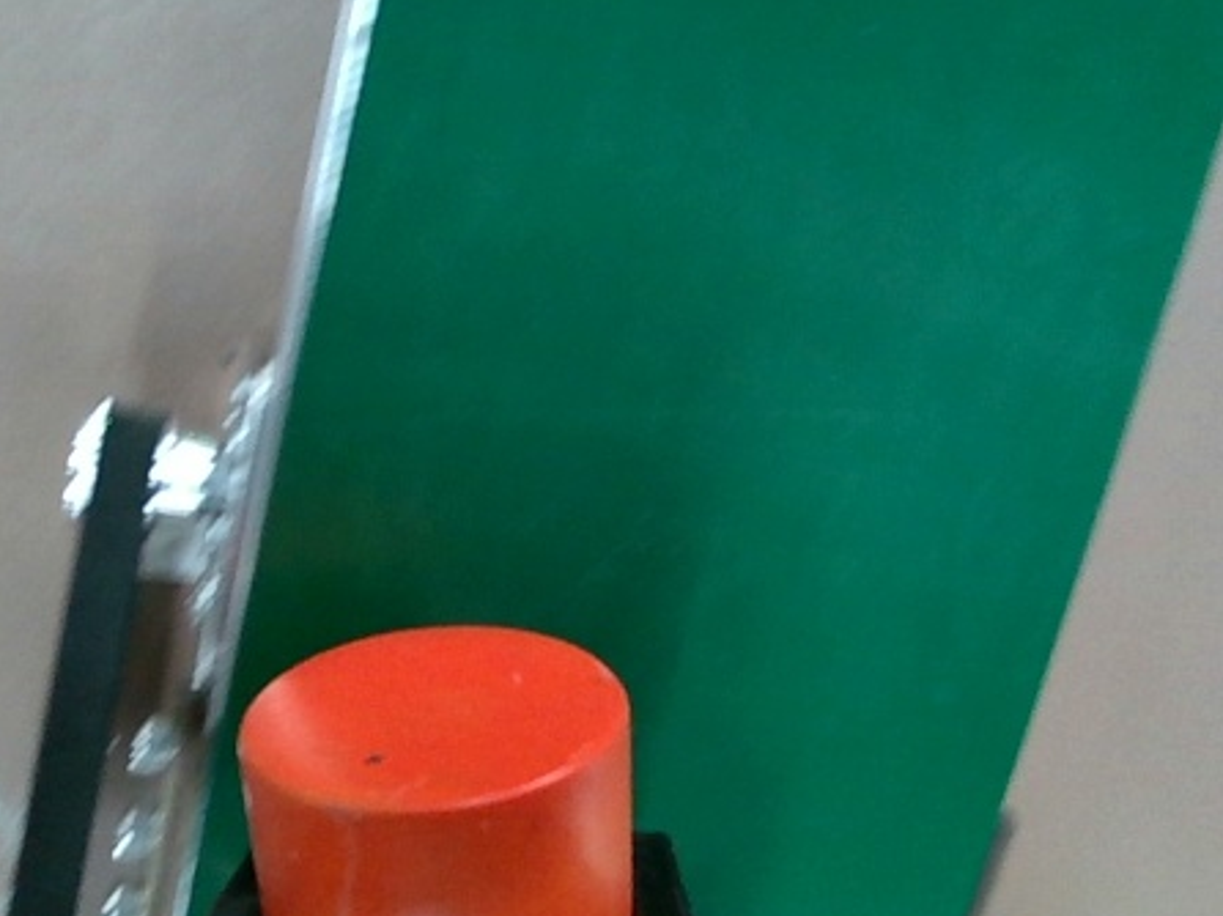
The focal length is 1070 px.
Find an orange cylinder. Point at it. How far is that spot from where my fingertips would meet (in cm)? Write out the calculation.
Where the fingertips would meet: at (465, 888), depth: about 16.4 cm
Orange cylinder: at (434, 774), depth: about 11.3 cm
Forward = object depth - fingertip depth = 11.3 - 16.4 = -5.1 cm
Right of the fingertips: about 0.0 cm
Down from the fingertips: about -3.2 cm
Distance = sqrt(forward^2 + right^2 + down^2) = sqrt((-5.1)^2 + 0.0^2 + (-3.2)^2) = 6.0 cm
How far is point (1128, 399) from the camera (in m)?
0.187
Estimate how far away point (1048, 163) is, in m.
0.174
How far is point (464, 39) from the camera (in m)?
0.145
